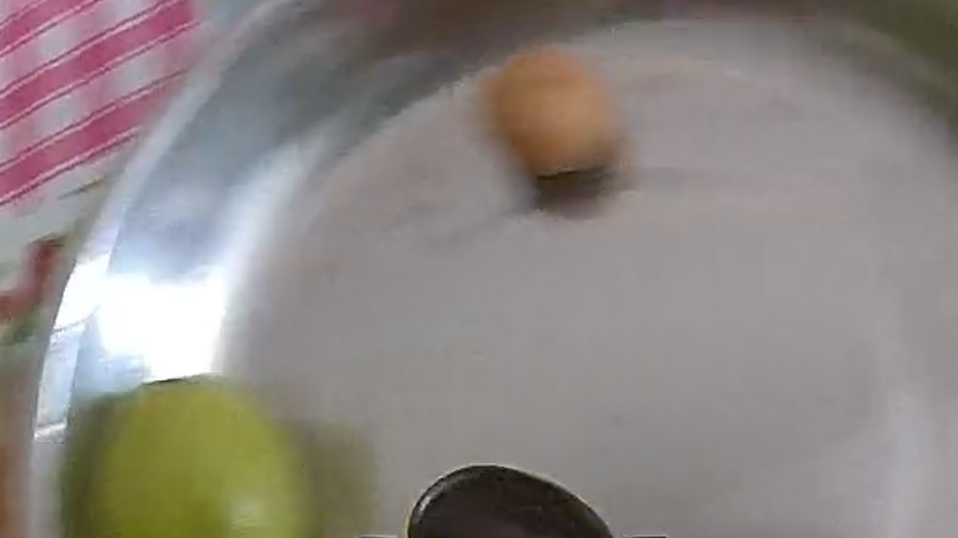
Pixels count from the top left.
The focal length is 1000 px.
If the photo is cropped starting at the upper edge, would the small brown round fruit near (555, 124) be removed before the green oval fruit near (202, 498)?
yes
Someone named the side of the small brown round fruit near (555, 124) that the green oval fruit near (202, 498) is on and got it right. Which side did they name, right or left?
left
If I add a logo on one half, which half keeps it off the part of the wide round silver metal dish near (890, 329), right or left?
left
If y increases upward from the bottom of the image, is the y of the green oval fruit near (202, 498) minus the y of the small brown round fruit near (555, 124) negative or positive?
negative
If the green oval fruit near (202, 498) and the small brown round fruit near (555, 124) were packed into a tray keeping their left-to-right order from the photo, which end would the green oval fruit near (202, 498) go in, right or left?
left
